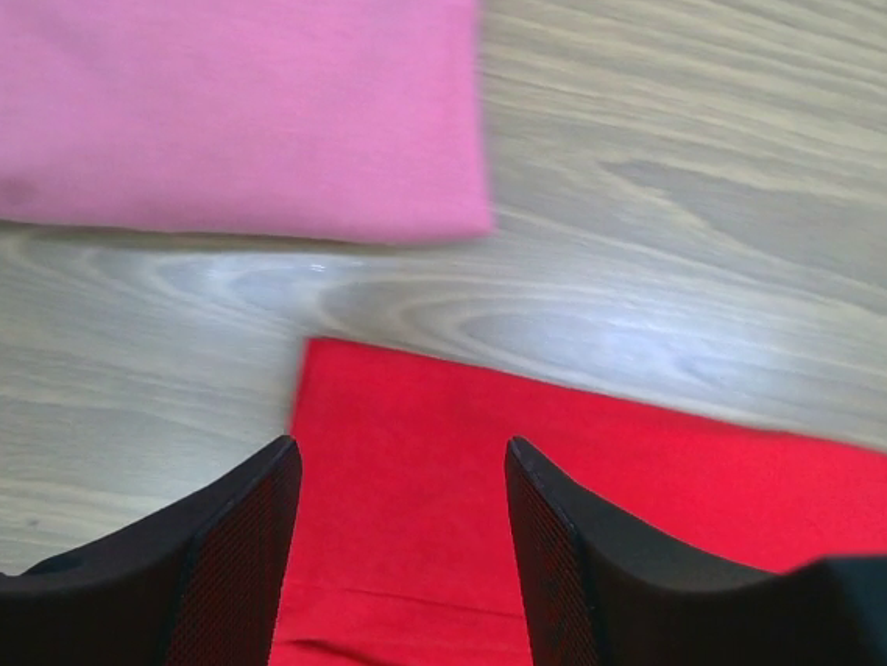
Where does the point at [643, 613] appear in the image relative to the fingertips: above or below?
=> below
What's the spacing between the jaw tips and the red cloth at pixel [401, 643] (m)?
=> 0.147
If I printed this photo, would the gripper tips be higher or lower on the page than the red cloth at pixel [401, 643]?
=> higher
